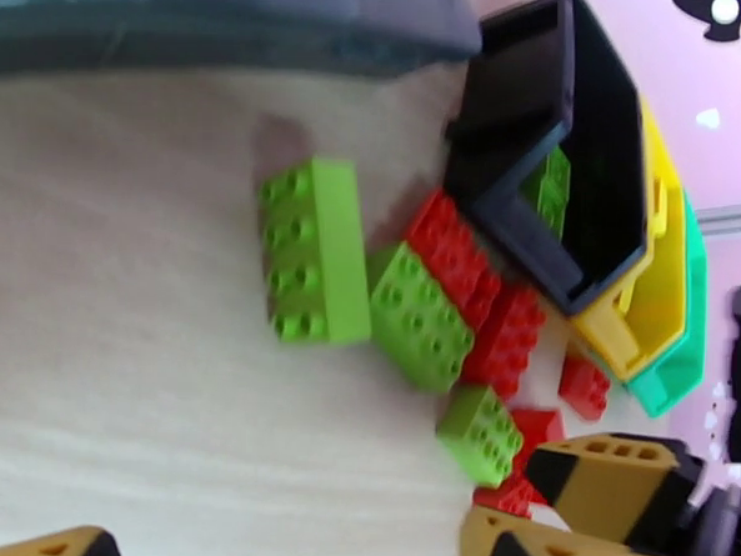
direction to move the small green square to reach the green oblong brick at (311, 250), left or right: left
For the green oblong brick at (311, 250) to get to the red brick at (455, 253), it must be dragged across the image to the right.
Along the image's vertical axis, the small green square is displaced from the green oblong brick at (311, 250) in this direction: down.
